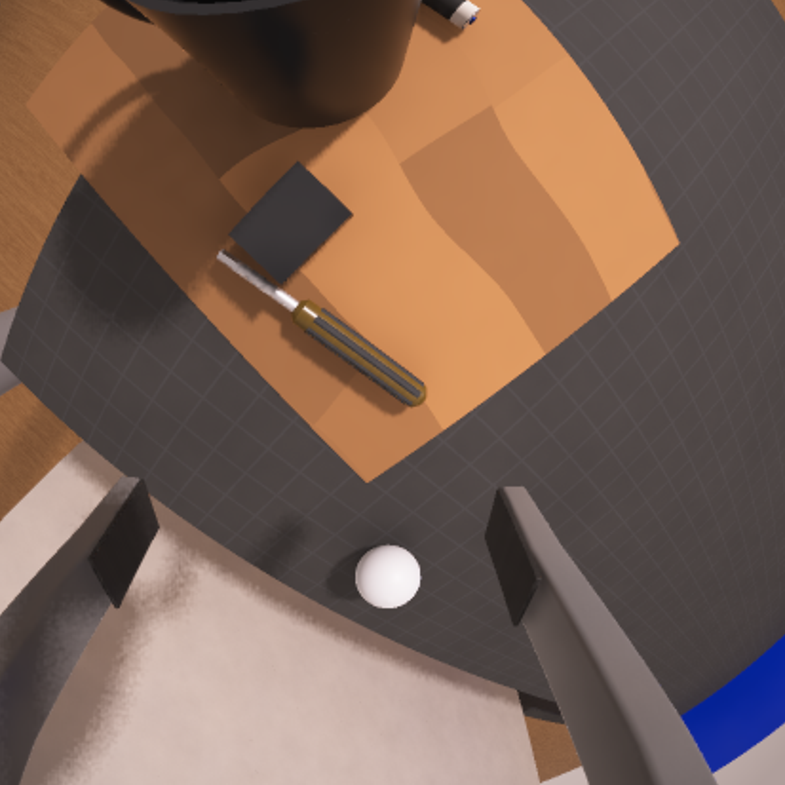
[INFO] fingertip centering move for the screwdriver: right 0.004 metres, up 0.022 metres
[INFO] the battery vertical displacement from gripper boresight, wrist camera: up 0.182 metres
[INFO] TCP lateral offset to the mug: left 0.005 metres
[INFO] TCP lateral offset to the block: left 0.014 metres
[INFO] gripper-frame in-plane end effector move to the ball: right 0.030 metres, down 0.107 metres
[INFO] fingertip plane to the mug: 0.011 metres
[INFO] axial distance tip to the battery: 0.096 metres
[INFO] the battery left-right offset from the jaws: right 0.052 metres
